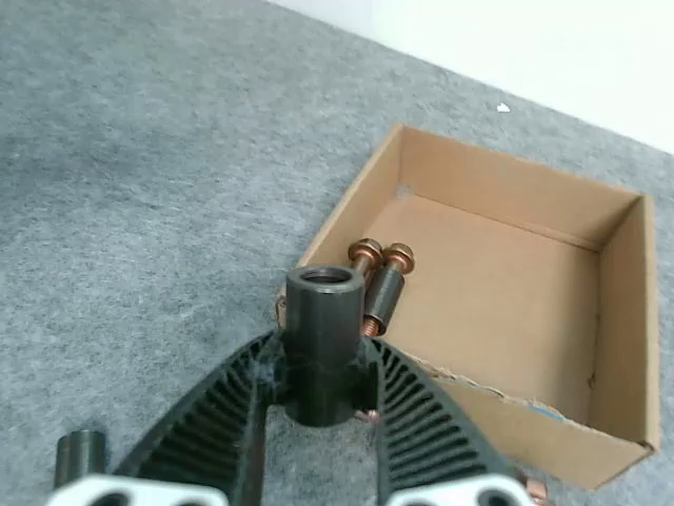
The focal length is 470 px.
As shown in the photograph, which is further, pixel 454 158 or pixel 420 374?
pixel 454 158

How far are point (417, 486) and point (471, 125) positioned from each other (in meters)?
0.361

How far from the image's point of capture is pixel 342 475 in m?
0.203

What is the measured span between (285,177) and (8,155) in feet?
0.629

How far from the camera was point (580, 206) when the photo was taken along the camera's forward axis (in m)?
0.286

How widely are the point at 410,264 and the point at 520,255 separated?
77 mm

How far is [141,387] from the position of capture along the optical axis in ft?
0.731

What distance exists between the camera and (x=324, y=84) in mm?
426

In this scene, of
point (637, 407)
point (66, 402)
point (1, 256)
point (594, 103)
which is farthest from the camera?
point (594, 103)

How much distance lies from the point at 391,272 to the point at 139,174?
190mm

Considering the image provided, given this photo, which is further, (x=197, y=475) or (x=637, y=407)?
(x=637, y=407)

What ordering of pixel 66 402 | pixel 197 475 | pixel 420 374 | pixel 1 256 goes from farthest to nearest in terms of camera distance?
1. pixel 1 256
2. pixel 66 402
3. pixel 420 374
4. pixel 197 475

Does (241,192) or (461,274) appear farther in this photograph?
(241,192)

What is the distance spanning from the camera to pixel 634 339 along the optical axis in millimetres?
213

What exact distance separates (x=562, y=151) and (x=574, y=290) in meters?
0.149

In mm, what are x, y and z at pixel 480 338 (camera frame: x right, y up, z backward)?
(70, -45, -253)

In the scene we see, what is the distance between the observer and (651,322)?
0.676 feet

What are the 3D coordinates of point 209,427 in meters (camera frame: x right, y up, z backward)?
(-0.026, -0.033, -0.089)

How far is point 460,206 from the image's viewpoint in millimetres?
320

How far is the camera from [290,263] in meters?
0.281

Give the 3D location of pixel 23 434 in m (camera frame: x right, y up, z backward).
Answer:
(-0.140, -0.078, -0.204)

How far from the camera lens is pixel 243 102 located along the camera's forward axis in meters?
0.395

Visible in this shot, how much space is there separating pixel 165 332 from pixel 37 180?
15.9 cm
